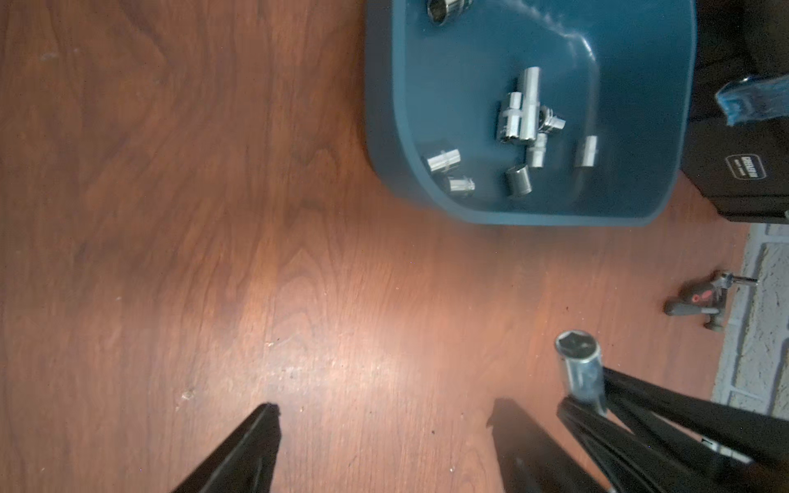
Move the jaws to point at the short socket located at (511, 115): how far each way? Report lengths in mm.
Move the gripper 90 mm right and 79 mm up.
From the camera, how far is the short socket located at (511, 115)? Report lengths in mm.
That's 204 mm.
